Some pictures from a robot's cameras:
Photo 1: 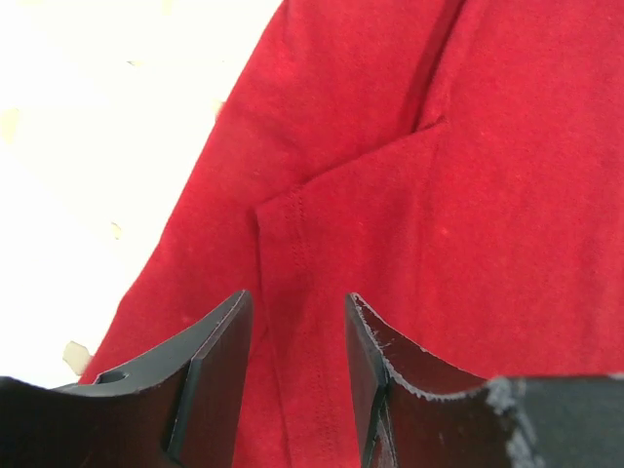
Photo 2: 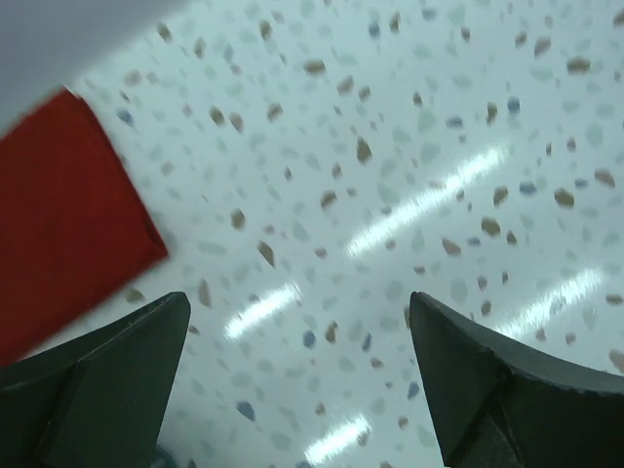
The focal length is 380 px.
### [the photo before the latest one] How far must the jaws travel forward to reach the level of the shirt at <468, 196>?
67 mm.

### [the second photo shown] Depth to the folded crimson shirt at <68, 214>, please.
390 mm.

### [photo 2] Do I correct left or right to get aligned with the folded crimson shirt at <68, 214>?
Left.

